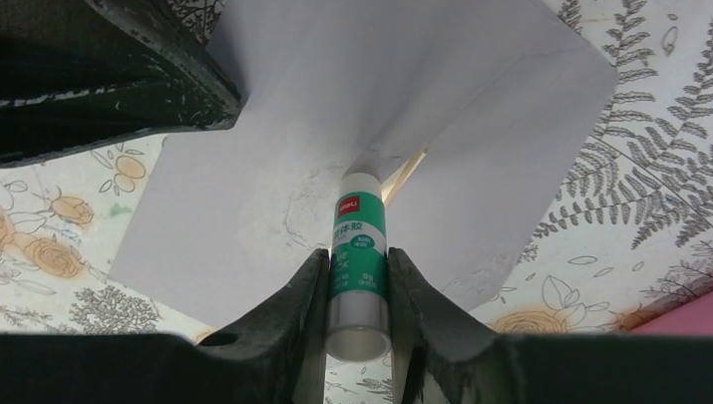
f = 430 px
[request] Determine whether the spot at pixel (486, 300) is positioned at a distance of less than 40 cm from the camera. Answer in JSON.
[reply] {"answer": true}
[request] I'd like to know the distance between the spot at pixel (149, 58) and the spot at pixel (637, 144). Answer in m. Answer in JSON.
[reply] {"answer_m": 0.174}
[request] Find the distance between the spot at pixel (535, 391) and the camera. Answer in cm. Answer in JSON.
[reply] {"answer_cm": 3.1}
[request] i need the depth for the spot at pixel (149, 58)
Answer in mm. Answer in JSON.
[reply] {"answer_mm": 121}
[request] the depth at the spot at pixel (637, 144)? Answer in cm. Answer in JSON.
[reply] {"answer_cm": 16.5}
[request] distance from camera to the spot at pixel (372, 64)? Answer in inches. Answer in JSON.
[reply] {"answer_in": 6.1}
